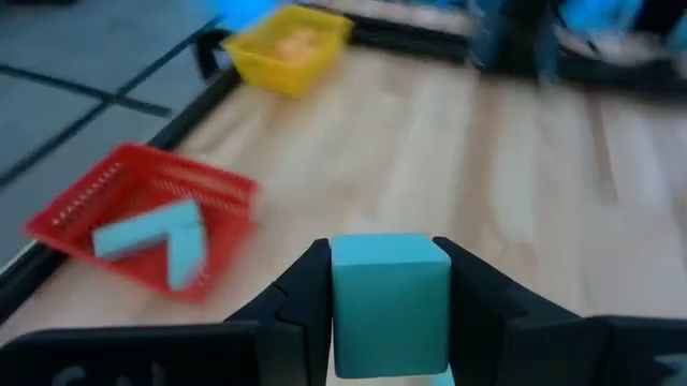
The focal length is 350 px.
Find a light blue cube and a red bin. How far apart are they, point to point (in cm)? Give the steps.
Light blue cube: at (389, 300), depth ~ 8.4 cm
Red bin: at (145, 209), depth ~ 34.3 cm
Gap in the image plane ~ 21.1 cm
Depth gap = 34.3 - 8.4 = 25.9 cm
Total distance = sqrt(gap in the image plane**2 + depth gap**2) = sqrt(21.1**2 + 25.9**2) = 33.4 cm
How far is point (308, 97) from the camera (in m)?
0.467
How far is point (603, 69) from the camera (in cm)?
47.8
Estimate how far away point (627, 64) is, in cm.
47.1
